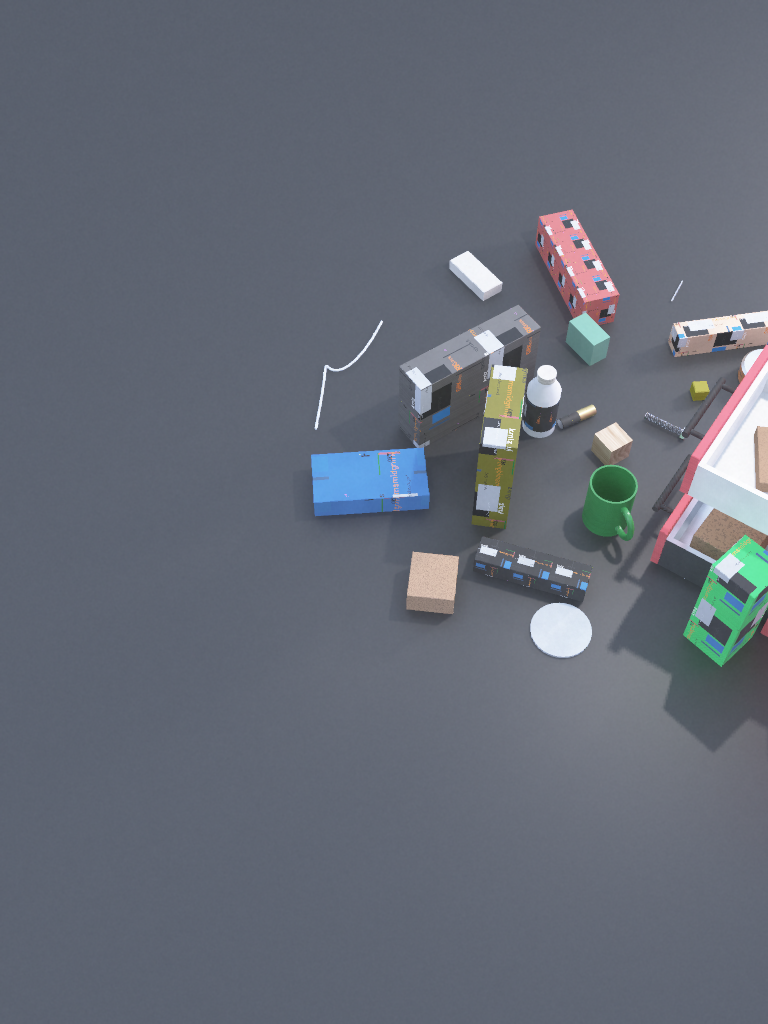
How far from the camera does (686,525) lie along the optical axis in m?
1.891

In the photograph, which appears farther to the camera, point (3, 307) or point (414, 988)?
point (3, 307)

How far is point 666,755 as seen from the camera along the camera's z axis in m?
1.718

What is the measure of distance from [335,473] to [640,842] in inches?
28.03

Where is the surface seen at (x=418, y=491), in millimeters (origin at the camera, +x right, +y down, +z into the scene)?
(53, -32, 1921)

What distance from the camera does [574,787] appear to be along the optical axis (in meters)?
1.693

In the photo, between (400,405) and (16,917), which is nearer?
(16,917)

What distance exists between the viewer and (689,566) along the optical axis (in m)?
1.839

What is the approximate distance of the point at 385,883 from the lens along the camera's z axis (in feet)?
5.313

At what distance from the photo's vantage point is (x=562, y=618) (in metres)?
1.835

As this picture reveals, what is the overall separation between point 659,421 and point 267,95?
1093 mm

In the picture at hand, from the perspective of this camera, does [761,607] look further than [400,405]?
No

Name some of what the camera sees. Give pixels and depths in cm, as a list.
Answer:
- box (730, 601): 167.8 cm

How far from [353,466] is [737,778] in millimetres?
731

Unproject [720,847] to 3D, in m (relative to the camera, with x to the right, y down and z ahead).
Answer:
(0.446, 0.444, 1.646)

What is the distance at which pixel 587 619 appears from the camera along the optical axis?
183.4 cm

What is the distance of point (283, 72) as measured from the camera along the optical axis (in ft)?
8.399

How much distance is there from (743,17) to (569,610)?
5.051 feet
